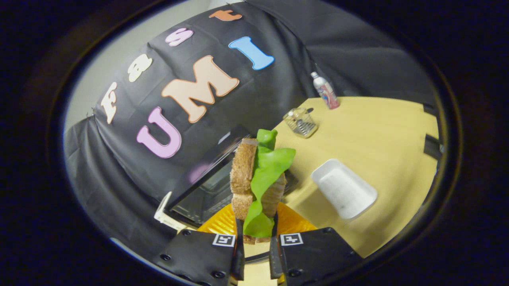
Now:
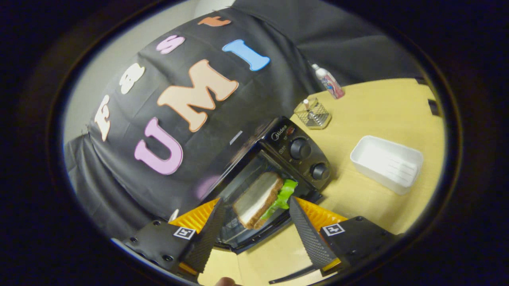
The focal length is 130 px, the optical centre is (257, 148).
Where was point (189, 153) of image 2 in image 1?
[187, 141]
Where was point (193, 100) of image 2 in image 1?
[195, 94]
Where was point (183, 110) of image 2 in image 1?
[185, 102]
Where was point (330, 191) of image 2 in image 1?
[291, 197]
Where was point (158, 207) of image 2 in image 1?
[153, 189]
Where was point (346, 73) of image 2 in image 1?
[352, 81]
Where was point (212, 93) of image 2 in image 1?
[213, 89]
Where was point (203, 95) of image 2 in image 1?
[204, 90]
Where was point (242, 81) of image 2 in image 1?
[243, 79]
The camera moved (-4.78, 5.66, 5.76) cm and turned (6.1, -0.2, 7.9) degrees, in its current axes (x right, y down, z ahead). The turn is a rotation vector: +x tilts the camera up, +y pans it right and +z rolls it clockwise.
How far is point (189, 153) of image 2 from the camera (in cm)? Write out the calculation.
Match in image 1: (187, 141)
Lens distortion: too large to triangulate
Depth ≈ 60.4 cm
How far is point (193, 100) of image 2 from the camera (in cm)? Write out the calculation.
Match in image 1: (195, 94)
Lens distortion: too large to triangulate
Depth ≈ 55.3 cm
